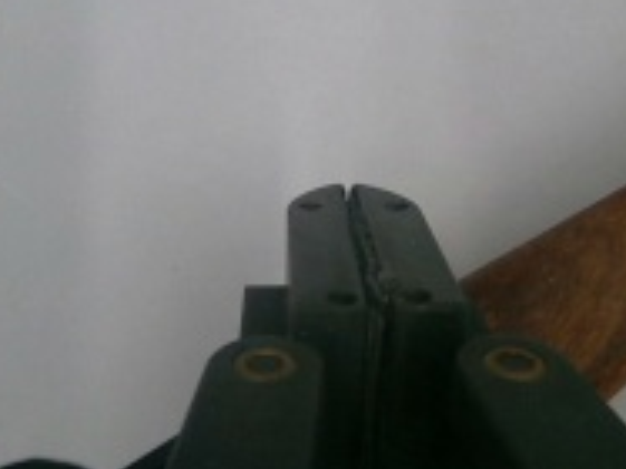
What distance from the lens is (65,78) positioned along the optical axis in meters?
0.136

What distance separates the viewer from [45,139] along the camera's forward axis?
0.442ft

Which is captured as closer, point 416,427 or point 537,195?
point 416,427

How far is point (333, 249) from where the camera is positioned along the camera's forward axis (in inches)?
3.30

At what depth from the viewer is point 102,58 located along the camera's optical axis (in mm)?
137

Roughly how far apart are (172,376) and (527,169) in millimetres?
75

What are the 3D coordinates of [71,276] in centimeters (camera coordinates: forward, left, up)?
(13.2, 4.4, -0.8)

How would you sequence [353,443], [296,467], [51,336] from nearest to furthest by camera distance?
[296,467], [353,443], [51,336]

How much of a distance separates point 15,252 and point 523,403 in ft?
0.333

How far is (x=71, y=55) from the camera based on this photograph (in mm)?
137

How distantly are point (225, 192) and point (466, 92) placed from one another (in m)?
0.049

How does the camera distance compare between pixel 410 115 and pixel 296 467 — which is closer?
pixel 296 467

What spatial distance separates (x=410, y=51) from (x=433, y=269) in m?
0.071

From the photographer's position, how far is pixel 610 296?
10.7cm

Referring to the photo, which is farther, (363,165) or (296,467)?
(363,165)

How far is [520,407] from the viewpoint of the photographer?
0.062 meters

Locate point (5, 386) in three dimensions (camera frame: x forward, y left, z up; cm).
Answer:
(13.0, 5.5, -2.7)

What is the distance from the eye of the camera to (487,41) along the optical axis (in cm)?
13.9

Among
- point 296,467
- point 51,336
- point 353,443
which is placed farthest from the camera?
point 51,336

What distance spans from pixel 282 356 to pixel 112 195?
0.251ft

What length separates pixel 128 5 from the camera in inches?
5.43

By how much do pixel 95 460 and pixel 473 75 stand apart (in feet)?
0.324

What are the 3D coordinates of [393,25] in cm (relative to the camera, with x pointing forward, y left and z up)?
(13.9, -1.5, 4.0)
